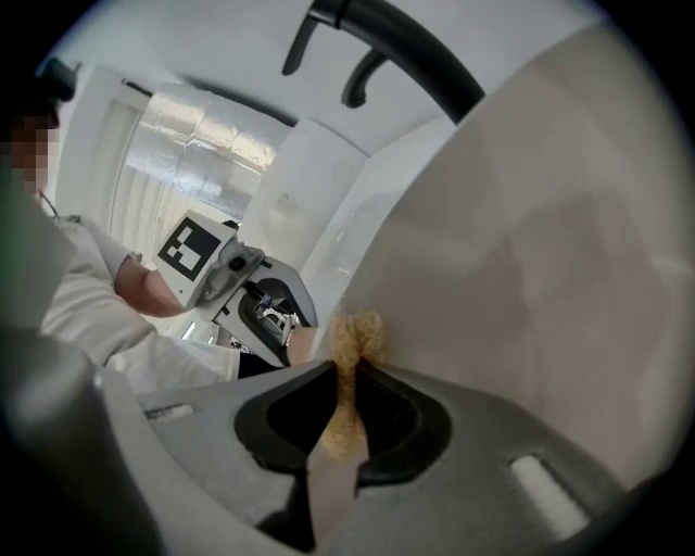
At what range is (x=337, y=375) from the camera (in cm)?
10.2

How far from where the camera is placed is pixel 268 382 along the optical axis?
67 millimetres

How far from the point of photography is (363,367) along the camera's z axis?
0.097 metres

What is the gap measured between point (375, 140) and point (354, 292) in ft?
1.368

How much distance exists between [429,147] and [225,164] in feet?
1.964

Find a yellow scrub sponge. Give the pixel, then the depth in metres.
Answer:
[355, 335], 0.111 metres

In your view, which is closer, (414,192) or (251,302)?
(414,192)

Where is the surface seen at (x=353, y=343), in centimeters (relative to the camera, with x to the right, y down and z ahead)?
(0.4, 4.5, 10.7)

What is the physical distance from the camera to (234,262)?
0.515 ft

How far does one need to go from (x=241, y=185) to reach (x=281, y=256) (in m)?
0.284

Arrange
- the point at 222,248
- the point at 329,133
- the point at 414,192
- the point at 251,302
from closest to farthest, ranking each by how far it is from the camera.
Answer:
the point at 414,192 → the point at 222,248 → the point at 251,302 → the point at 329,133

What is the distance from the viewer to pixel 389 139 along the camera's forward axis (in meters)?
0.296

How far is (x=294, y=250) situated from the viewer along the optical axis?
497 mm

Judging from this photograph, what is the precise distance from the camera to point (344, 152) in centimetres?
40.9

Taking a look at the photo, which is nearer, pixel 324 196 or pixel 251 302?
pixel 251 302

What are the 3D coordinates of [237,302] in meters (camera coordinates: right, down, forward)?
(-0.127, 0.029, 0.167)

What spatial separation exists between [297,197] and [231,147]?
30.5 cm

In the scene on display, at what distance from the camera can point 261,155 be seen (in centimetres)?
42.2
